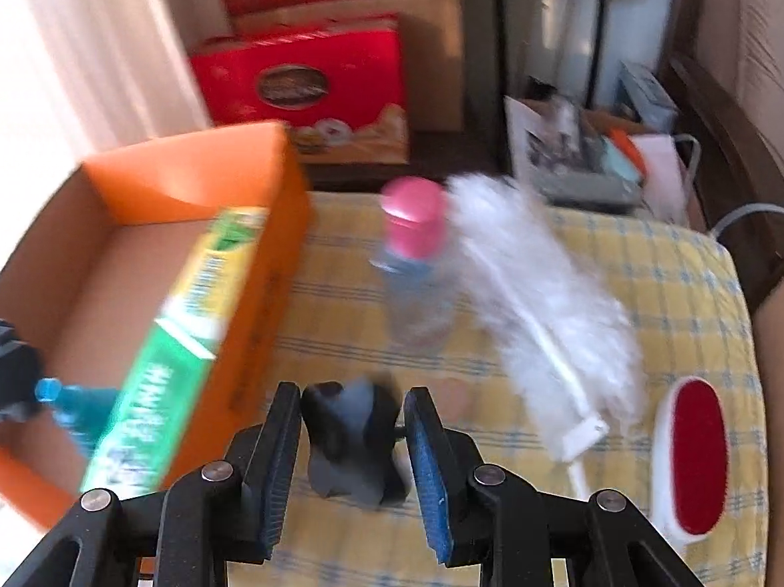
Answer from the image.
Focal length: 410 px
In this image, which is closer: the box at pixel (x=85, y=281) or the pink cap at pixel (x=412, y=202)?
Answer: The pink cap is in front.
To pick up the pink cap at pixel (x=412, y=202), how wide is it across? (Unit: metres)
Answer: Something like 0.026 metres.
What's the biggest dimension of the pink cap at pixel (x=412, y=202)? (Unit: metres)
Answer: My estimate is 0.037 metres.
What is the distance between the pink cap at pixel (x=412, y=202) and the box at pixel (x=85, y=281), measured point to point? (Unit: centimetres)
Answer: About 35.3 centimetres.
